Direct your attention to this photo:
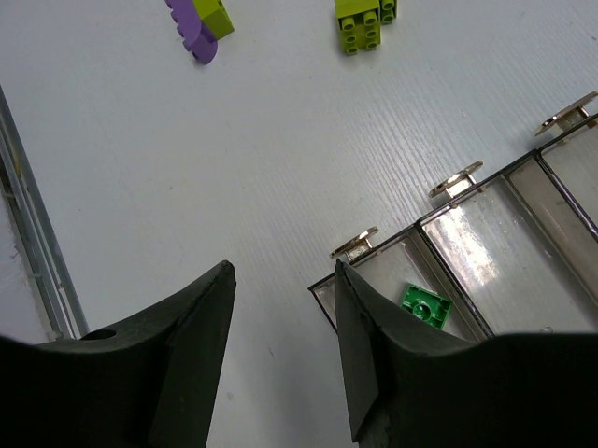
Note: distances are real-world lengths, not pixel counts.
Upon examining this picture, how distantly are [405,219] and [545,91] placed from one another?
0.457 feet

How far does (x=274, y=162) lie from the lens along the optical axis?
0.315 m

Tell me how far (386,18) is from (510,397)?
0.328 metres

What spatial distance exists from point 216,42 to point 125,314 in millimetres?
265

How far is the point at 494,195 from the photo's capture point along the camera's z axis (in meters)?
0.271

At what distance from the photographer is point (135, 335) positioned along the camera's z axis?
0.243ft

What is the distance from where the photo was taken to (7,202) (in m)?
0.380

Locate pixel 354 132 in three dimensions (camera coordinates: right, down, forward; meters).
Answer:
(0.045, -0.080, 0.301)

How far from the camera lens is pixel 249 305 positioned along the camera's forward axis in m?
0.310

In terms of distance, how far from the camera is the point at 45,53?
38.6 centimetres

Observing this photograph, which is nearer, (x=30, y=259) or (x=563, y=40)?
(x=563, y=40)

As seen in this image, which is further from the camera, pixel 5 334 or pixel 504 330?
pixel 5 334

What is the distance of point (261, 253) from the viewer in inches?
12.24

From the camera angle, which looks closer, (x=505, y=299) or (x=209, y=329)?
(x=209, y=329)

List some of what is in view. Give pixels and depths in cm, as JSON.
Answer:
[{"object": "metal rail", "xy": [28, 234], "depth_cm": 37.4}, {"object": "purple lego", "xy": [192, 22], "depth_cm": 31.0}, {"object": "yellow-green lego", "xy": [364, 21], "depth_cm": 26.5}]

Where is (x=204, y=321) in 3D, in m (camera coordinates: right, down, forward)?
(-0.026, 0.025, 0.100)

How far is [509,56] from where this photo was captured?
277 mm

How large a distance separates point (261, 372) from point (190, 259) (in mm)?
115
